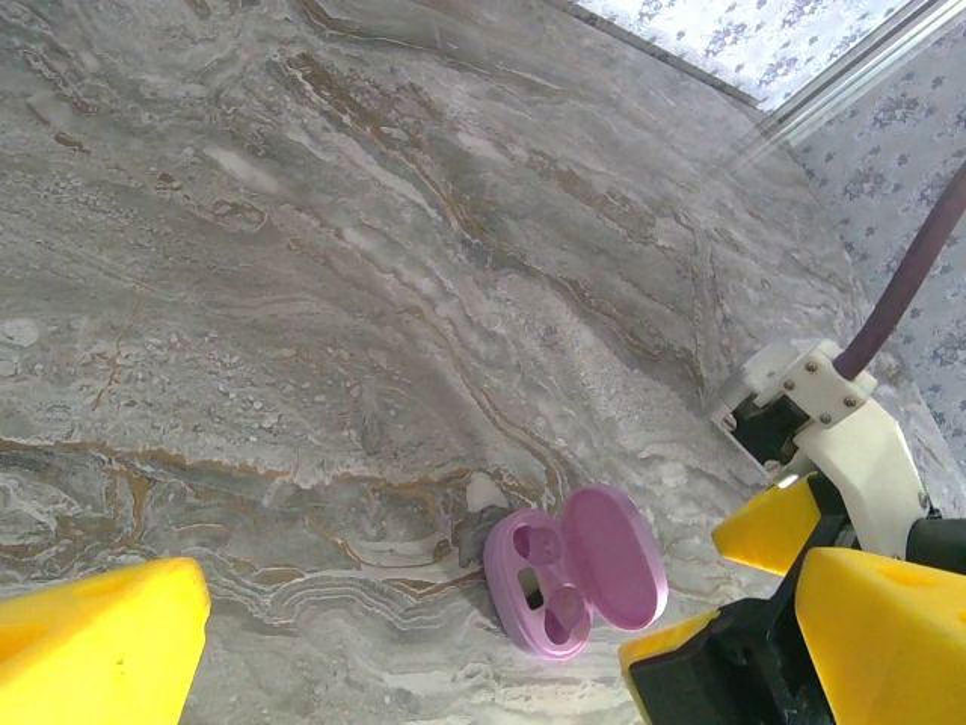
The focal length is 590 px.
Operator: Along the tool's pointing axis, how far past the tip is the pink charging case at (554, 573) (centimetres)? A rough figure will do. Don't use digits.
Robot: Eleven centimetres.
Operator: For alignment with the pink charging case, is a rightward move of the end effector required? Write 1 for yes and 0 for no.
Robot: 1
